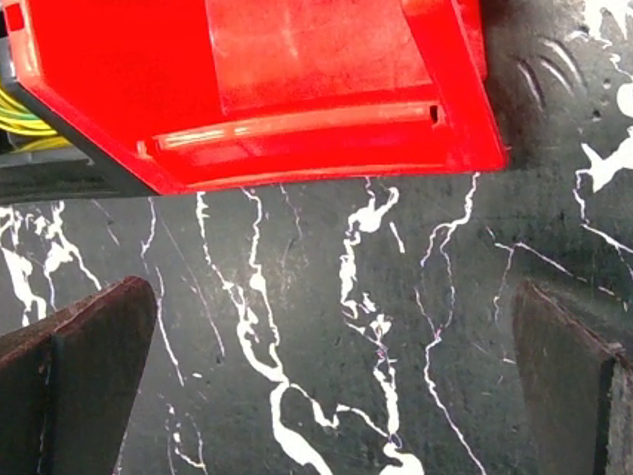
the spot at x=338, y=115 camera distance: 173 millimetres
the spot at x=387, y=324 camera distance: 234 millimetres
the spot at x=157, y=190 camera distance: 221 millimetres
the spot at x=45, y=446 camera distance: 101 millimetres
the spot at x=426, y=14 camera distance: 127 millimetres
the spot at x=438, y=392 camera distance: 230 millimetres
